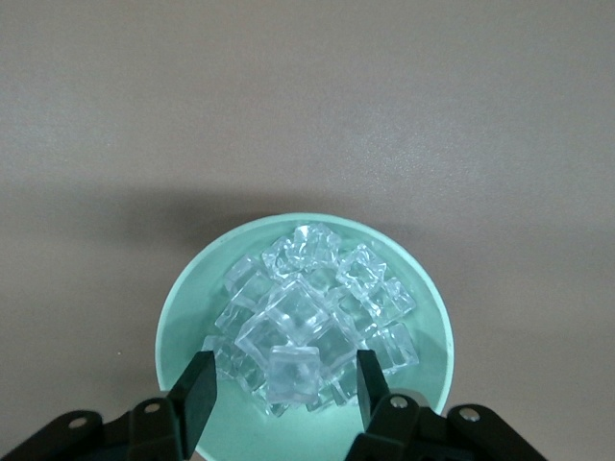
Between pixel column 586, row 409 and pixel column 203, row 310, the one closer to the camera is pixel column 203, row 310.
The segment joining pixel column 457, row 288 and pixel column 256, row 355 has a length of 12.1 cm.
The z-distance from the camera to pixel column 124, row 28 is 20.3 cm.
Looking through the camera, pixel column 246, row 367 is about 19.7 cm away.
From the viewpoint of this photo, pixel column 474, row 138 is 20.7 cm away.
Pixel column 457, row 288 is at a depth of 21.6 cm.
